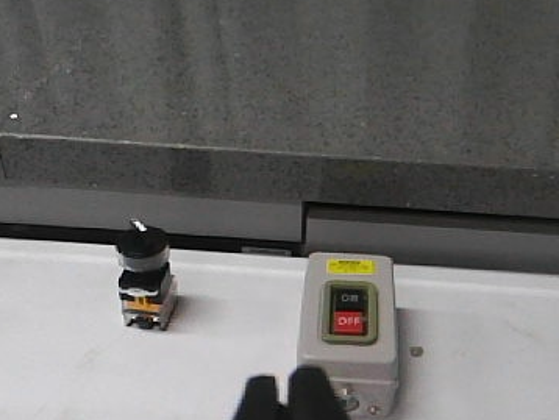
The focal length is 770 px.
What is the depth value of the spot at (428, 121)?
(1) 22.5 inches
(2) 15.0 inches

1

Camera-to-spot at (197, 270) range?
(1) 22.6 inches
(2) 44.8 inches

1

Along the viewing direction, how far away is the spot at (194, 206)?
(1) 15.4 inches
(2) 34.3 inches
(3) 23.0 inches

3

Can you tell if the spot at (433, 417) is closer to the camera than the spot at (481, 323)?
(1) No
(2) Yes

2

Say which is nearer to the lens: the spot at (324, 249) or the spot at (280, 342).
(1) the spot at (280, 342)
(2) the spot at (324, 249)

1

